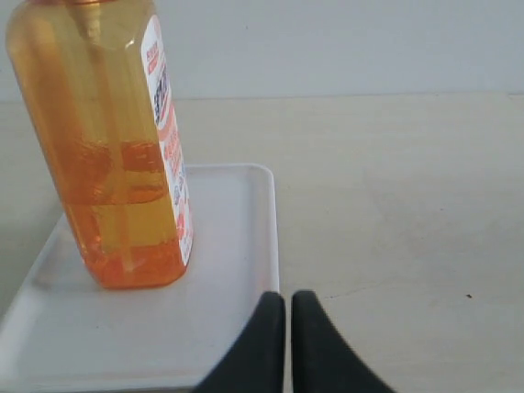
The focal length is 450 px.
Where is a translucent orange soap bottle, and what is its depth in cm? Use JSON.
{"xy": [88, 57], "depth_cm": 24.9}
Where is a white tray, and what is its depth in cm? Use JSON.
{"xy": [74, 337], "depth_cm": 30.9}
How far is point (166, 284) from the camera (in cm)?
34.9
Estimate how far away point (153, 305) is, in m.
0.333
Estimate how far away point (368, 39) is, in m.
0.636
